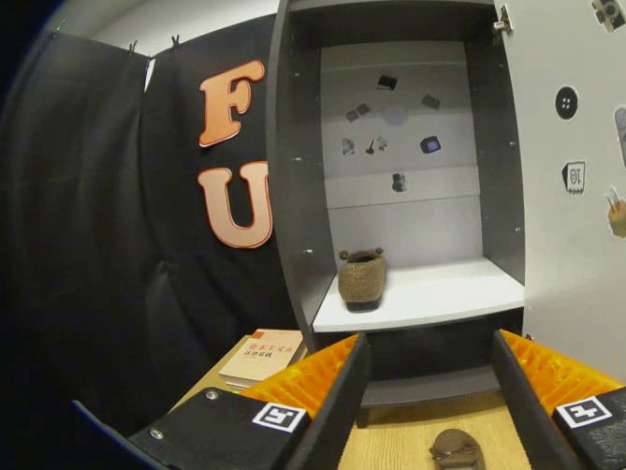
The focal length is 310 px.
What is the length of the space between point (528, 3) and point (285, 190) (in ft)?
1.40

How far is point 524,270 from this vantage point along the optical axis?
1.266 ft

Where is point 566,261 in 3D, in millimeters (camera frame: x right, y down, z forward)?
(268, 41, 249)

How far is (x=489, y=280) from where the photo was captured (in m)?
0.46

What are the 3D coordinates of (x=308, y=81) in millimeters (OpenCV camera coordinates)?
(-31, -316, 507)

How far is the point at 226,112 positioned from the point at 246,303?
69.7 cm

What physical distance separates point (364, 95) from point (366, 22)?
19.6 centimetres

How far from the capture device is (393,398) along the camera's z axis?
1.432ft

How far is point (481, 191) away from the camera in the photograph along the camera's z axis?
1.858 ft

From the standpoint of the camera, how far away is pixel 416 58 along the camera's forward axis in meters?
0.56

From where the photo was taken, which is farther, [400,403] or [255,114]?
[255,114]

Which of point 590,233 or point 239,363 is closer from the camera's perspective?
point 590,233

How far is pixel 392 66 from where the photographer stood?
1.899 ft

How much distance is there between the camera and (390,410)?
51.6 centimetres

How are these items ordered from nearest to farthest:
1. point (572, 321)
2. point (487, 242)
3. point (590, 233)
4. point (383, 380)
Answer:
point (590, 233), point (572, 321), point (383, 380), point (487, 242)

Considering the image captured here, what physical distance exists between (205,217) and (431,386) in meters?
0.84

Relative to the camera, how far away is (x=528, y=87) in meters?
0.27

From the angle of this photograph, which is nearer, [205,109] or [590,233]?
[590,233]

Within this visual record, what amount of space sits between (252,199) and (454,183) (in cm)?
58.4

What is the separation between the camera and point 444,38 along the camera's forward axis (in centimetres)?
51.3

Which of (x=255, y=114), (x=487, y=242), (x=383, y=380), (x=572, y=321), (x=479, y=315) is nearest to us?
(x=572, y=321)

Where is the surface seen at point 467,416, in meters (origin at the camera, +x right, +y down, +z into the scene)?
(0.243, 0.408, 0.435)

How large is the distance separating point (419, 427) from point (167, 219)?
3.312 feet
